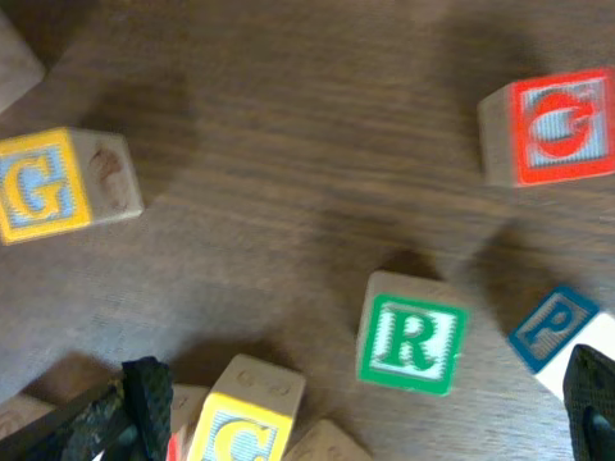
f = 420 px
Which side of the block seen at 549,117, left or right from the camera's view, can a gripper come in from sideways with no risk of bumping the cube seen at 414,313?
right
If x-coordinates increased from the right edge toward the left edge, would the block seen at 549,117 have a higher x-coordinate than the cube seen at 414,313?
no
If detections are sorted by top-left-origin y in descending order, which comes first, the block seen at 549,117 or the cube seen at 414,313?
the cube
Which side of the photo, top or bottom, should a crop start from so that the cube seen at 414,313 disappears before the block seen at 549,117?
bottom
